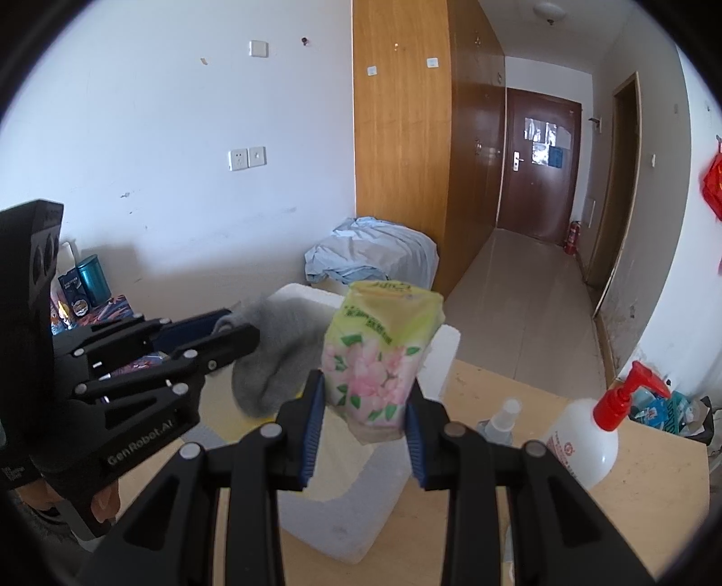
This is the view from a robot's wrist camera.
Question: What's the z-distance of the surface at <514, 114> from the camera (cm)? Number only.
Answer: 250

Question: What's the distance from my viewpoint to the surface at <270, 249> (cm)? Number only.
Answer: 123

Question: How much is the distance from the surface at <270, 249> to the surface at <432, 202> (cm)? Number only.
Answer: 88

